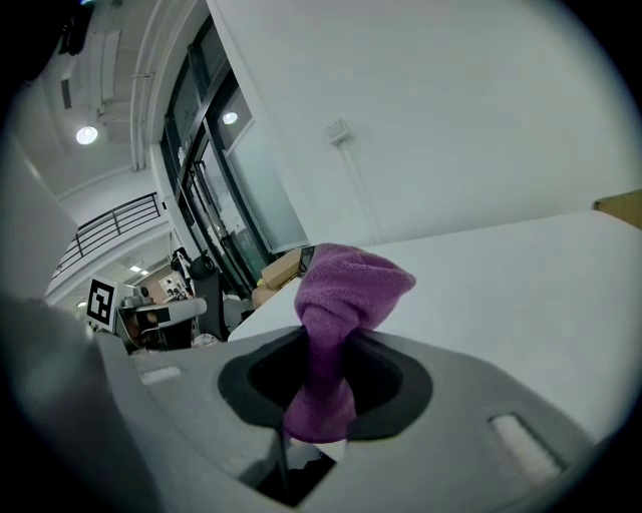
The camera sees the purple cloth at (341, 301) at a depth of 0.088 meters.
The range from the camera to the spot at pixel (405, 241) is 0.531 meters.
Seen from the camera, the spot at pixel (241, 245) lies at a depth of 2.037 meters.
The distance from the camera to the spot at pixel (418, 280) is 0.317 meters.
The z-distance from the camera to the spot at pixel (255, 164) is 1.274 meters.
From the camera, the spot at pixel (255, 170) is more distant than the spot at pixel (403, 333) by 1.093 meters.
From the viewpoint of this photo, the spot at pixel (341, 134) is 0.511 meters away.
